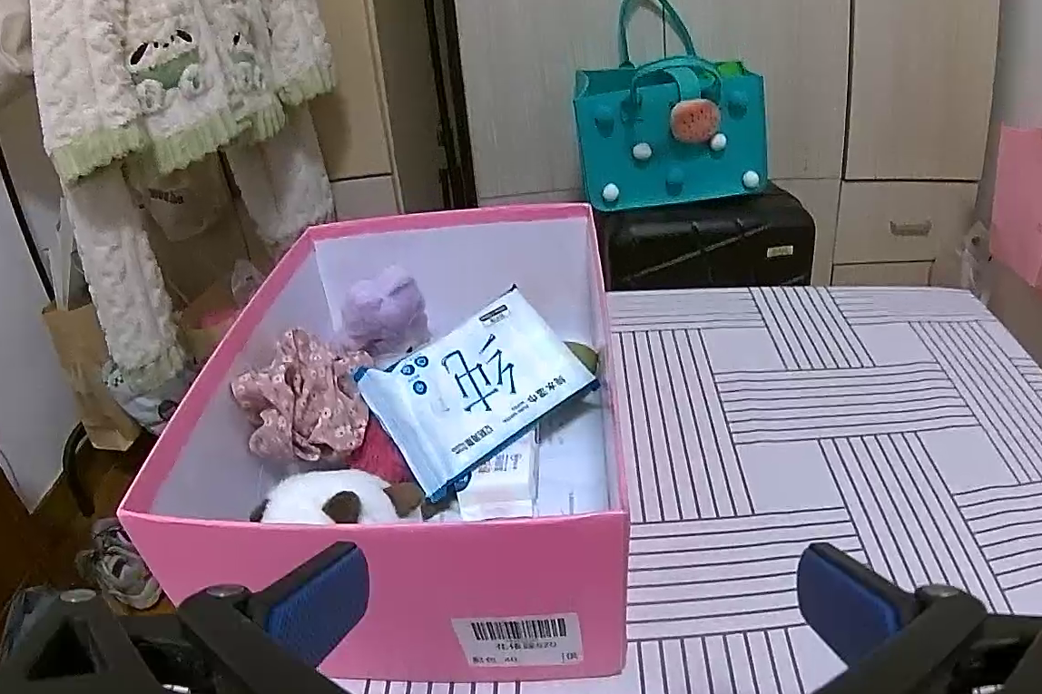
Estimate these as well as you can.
(1) Would a coin placed midway between the blue-white tissue pack and the floral scrunchie be on the right of the floral scrunchie in the photo?
[a] yes [b] no
Solution: a
(2) To push the floral scrunchie off the farther of the photo's left and right edges, which side of it do I poke, right or left?
[a] right [b] left
Solution: b
